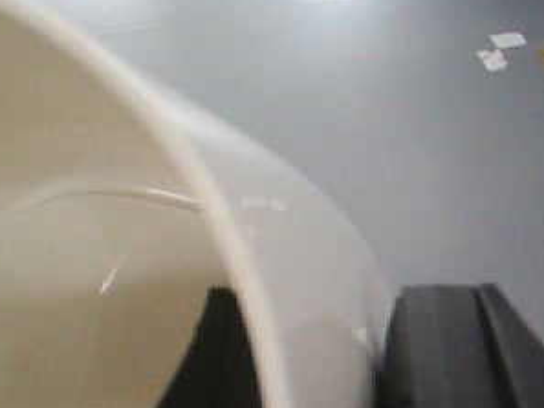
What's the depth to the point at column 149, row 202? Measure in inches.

6.5

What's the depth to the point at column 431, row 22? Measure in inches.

72.1

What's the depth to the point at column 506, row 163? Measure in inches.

59.7

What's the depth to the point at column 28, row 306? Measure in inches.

6.9

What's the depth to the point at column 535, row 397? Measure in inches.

3.4

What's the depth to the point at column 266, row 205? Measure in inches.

4.0

